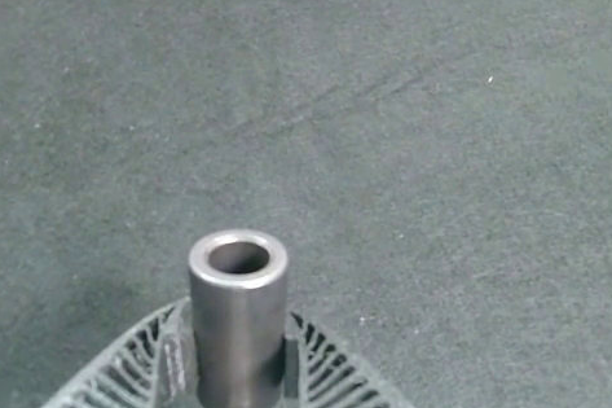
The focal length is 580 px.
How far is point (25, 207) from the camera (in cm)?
19.1
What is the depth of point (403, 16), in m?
0.228
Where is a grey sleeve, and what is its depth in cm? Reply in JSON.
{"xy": [237, 320], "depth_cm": 11.4}
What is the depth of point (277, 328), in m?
0.120
